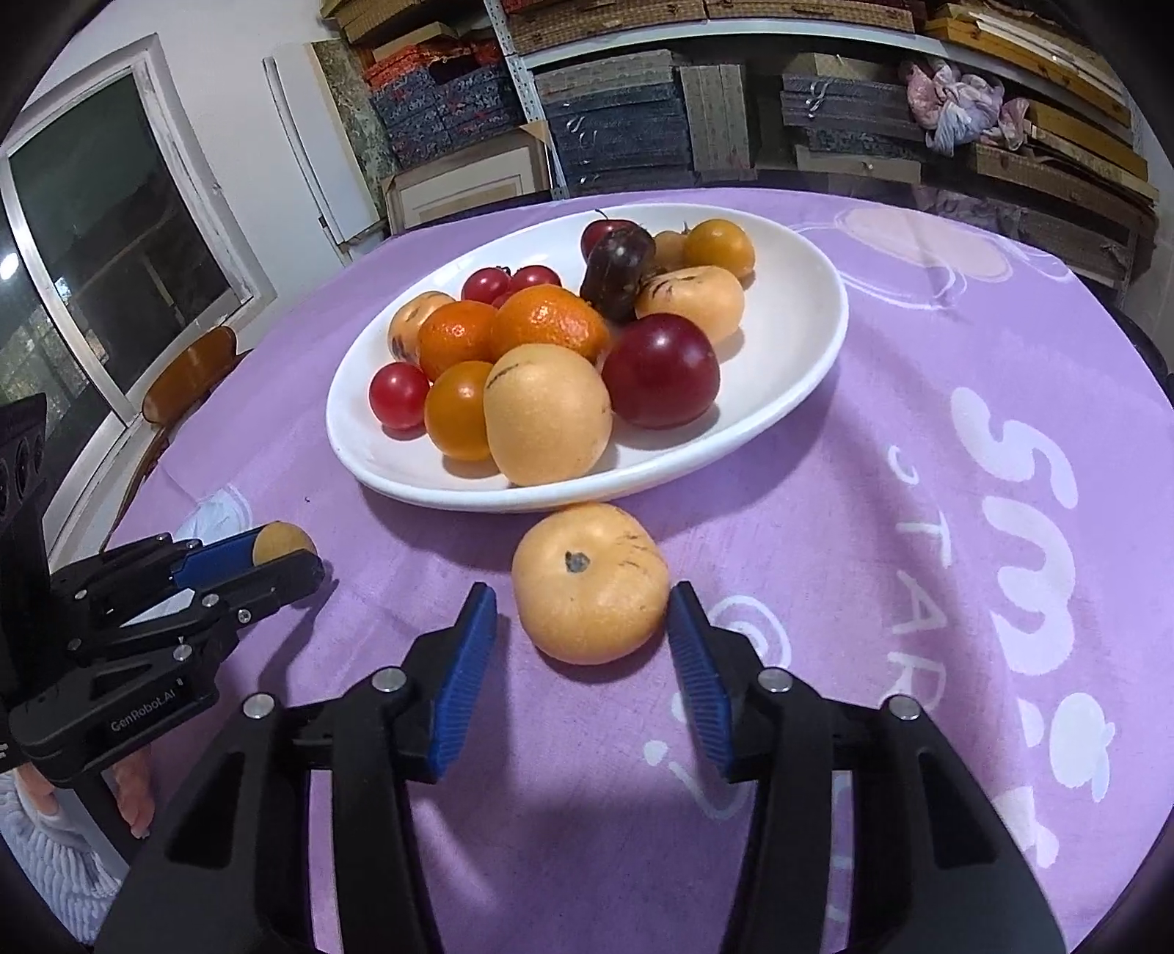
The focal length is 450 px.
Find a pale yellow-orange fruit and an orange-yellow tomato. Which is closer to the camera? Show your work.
Pale yellow-orange fruit: at (588, 574), depth ≈ 11.0 cm
Orange-yellow tomato: at (454, 409), depth ≈ 15.4 cm
Comparison: 11.0 < 15.4
Answer: pale yellow-orange fruit
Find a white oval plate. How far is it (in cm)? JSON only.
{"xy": [789, 343], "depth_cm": 16.5}
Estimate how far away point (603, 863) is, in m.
0.084
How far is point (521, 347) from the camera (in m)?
0.132
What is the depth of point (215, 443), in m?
0.313
